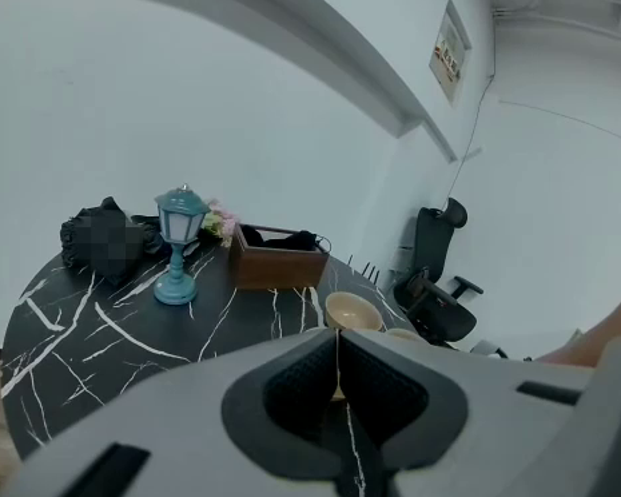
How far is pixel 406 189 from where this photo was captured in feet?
3.506

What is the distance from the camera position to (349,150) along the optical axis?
2.715 feet

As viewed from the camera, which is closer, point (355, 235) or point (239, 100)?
point (239, 100)

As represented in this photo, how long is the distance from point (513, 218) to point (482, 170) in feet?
1.378

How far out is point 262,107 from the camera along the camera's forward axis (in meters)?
0.558

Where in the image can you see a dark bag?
[107,238]

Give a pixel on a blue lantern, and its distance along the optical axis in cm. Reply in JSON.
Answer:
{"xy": [179, 243], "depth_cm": 27.9}

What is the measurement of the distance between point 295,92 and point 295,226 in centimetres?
52.6

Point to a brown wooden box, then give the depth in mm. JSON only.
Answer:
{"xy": [278, 258], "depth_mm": 408}

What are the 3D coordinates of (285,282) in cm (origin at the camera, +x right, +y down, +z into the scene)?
(-5.6, 7.6, 44.6)

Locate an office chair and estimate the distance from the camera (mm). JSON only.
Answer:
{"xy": [436, 275], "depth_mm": 1314}

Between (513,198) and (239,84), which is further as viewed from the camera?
(513,198)

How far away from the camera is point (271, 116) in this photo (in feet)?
1.934

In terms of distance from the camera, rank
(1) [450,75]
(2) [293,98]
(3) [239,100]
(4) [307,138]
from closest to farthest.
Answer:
(3) [239,100] < (2) [293,98] < (4) [307,138] < (1) [450,75]

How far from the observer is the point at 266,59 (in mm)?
476

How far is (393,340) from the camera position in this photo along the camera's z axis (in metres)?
0.090

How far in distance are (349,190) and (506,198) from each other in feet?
3.888

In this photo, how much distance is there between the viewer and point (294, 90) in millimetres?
574

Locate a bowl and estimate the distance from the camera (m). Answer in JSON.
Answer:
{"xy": [354, 310], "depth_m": 0.416}

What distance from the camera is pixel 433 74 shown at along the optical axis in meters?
0.663

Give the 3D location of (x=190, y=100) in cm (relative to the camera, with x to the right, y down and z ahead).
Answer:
(-34.8, -40.3, 44.3)

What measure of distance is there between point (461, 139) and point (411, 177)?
60.5 cm
